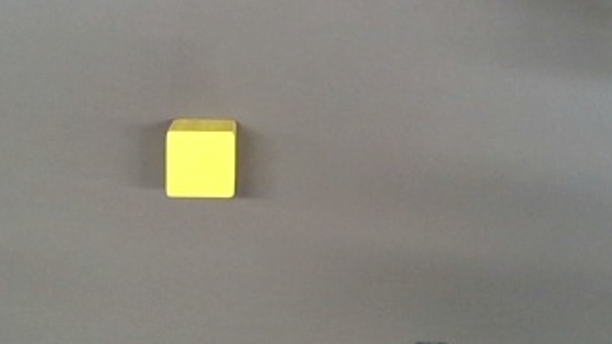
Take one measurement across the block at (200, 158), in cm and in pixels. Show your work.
Physical size ≈ 5.3 cm
Opposite edges: (164, 158), (237, 158)
Apparent size = 237 - 164 = 73 px
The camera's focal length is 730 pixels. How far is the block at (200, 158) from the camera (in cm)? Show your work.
Depth = focal length × physical size / apparent size = 730 × 5.3 / 73 = 53.0 cm
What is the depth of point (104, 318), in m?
0.595
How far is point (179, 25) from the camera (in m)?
0.559
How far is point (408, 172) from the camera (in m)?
0.576
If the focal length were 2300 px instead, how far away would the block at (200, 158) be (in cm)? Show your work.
Depth = focal length × physical size / apparent size = 2300 × 5.3 / 73 = 167.0 cm
